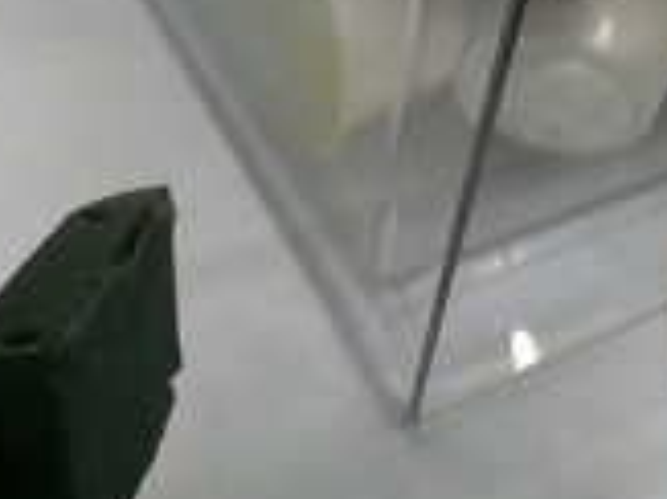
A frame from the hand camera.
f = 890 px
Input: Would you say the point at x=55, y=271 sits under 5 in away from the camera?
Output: Yes
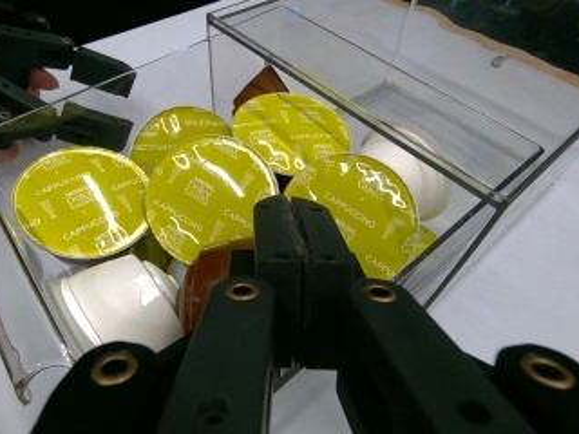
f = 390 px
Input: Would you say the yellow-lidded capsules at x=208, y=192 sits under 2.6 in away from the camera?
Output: No
